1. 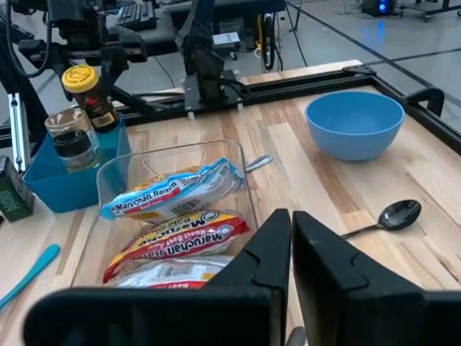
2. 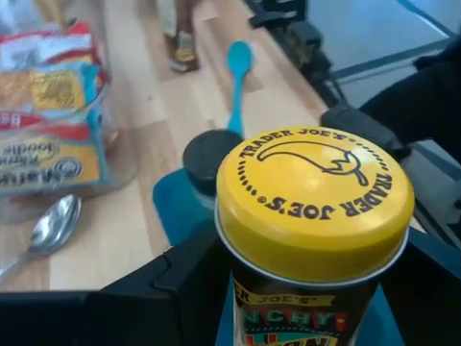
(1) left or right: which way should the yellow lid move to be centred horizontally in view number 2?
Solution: left
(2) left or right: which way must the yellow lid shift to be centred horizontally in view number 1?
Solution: right
